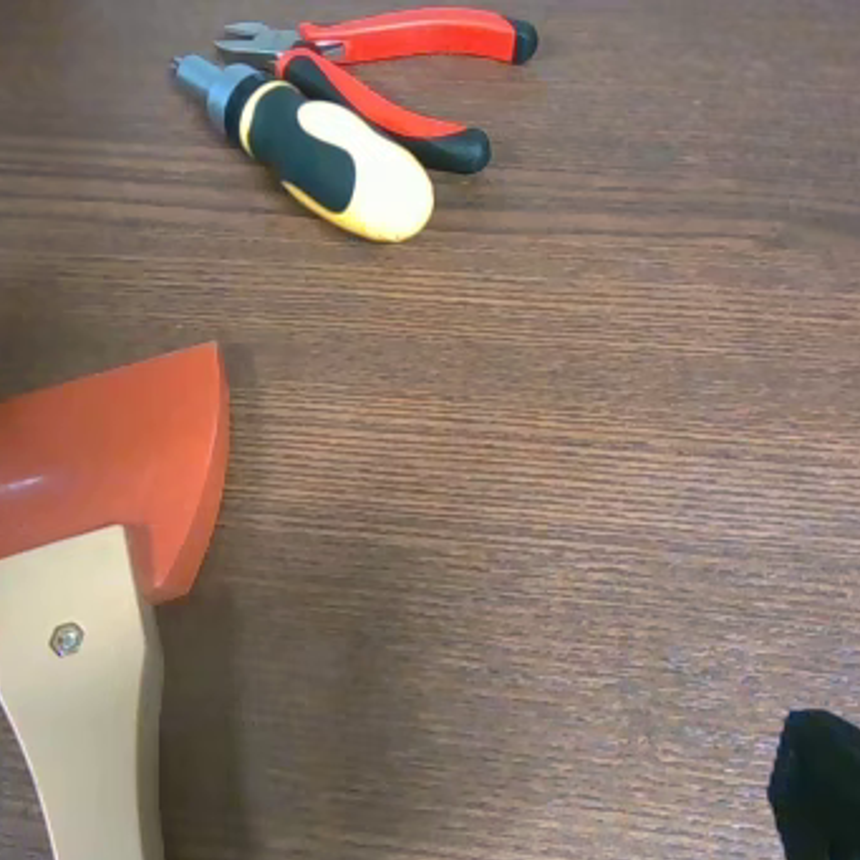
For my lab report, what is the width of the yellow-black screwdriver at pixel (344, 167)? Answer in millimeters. Maybe 24 mm.
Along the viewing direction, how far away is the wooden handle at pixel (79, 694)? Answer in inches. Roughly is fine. That's 7 in.
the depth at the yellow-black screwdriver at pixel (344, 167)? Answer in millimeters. The depth is 229 mm.
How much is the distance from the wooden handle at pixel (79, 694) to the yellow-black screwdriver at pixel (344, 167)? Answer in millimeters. approx 152 mm
